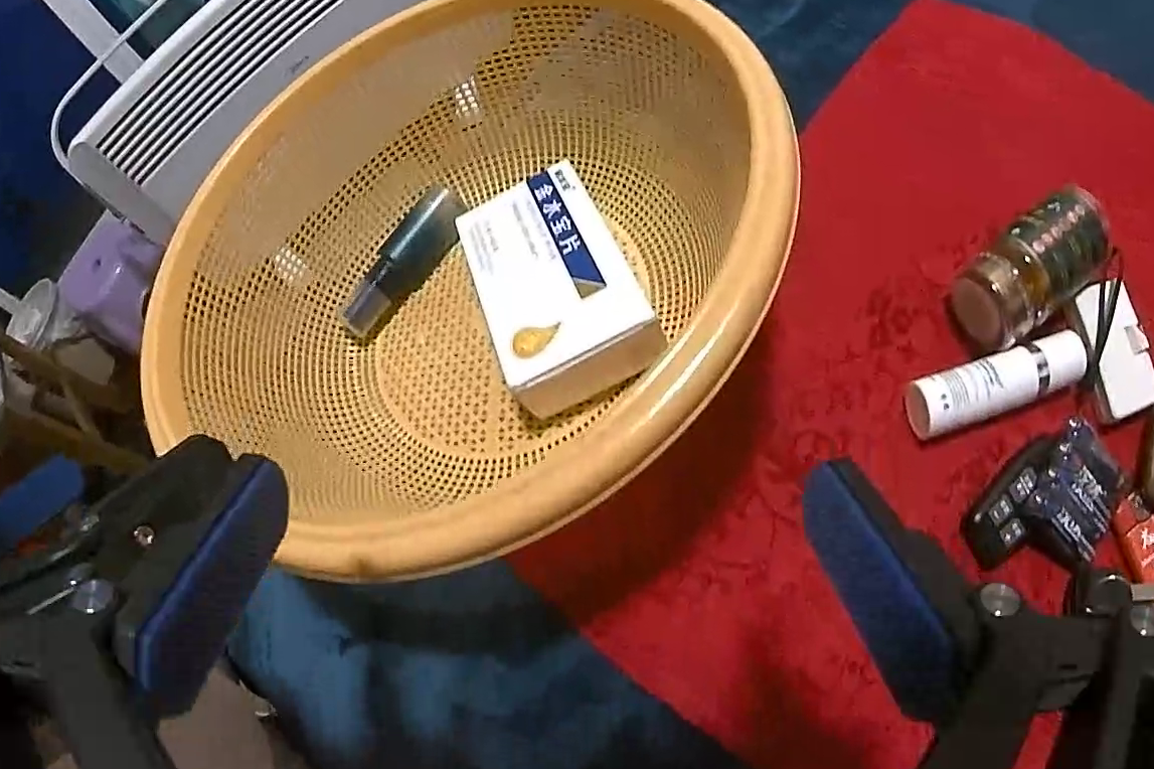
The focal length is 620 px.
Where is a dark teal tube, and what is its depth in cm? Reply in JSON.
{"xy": [399, 260], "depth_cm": 31.4}
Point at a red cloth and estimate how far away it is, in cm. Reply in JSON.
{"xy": [749, 612], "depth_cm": 19.7}
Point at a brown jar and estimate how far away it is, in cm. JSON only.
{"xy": [1030, 271], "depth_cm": 19.3}
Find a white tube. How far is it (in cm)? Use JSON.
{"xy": [994, 381], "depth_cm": 19.4}
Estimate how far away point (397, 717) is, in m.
0.217
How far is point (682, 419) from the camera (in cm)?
14.0
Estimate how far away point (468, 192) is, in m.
0.327
